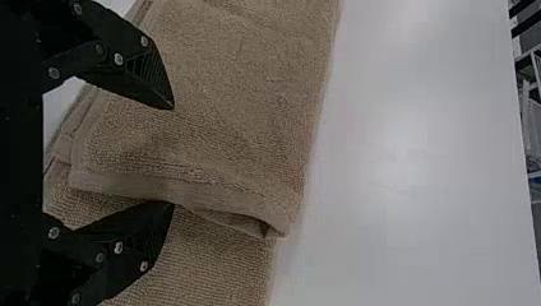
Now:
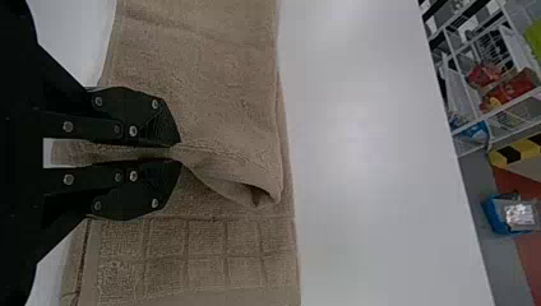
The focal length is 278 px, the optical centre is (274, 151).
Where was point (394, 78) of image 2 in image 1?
[463, 132]
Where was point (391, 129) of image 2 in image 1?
[447, 204]
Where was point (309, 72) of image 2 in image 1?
[350, 116]
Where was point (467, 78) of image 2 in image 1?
out of view
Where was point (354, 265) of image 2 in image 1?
out of view
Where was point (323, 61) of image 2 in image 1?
[371, 104]
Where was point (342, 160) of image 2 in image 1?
[373, 245]
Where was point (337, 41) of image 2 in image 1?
[394, 77]
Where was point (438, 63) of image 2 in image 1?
[518, 90]
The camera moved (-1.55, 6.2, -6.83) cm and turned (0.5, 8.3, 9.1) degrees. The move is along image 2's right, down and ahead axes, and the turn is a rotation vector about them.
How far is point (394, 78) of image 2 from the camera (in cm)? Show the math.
In image 1: (463, 132)
Lens distortion: small
With the camera's turn undone = (463, 132) rotated by (-0.5, -8.3, -9.1) degrees = (404, 112)
Shift in y = 112 - 78 = 34 px
Pixels from centre = 112 - 151 = -39 px
Depth = (focal length * move down - pixels from centre * move ahead) / shift = (278 * 6.2 - (-39) * (-6.83)) / 34 = (1723.6 - 266.37) / 34 = 1457.23 / 34 = 42.9 cm
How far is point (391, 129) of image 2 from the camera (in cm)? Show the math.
In image 1: (447, 204)
Lens distortion: small
With the camera's turn undone = (447, 204) rotated by (-0.5, -8.3, -9.1) degrees = (401, 179)
Shift in y = 179 - 129 = 50 px
Pixels from centre = 179 - 151 = 28 px
Depth = (focal length * move down - pixels from centre * move ahead) / shift = (278 * 6.2 - 28 * (-6.83)) / 50 = (1723.6 - (-191.24)) / 50 = 1914.84 / 50 = 38.3 cm
